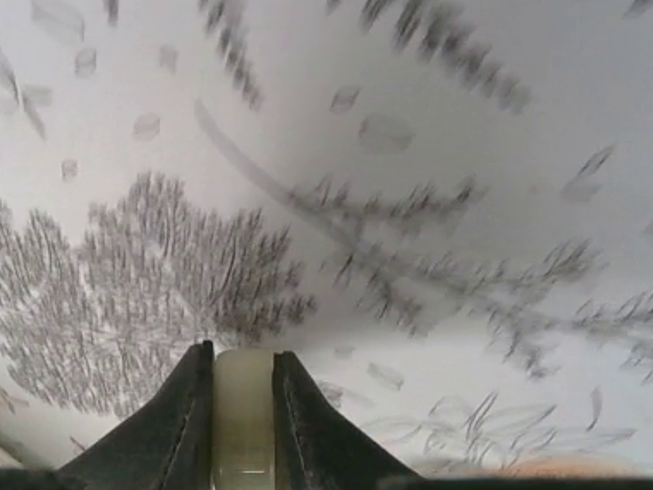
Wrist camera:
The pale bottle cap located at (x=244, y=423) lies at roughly 13.6 centimetres from the camera.
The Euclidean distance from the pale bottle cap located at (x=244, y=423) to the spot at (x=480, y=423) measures 5.6 centimetres.
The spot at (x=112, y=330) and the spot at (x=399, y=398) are 7.0 centimetres apart.
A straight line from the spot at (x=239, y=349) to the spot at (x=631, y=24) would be 9.0 centimetres long.
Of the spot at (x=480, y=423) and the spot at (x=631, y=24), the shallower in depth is the spot at (x=631, y=24).
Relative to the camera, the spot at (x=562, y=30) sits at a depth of 10.4 centimetres.
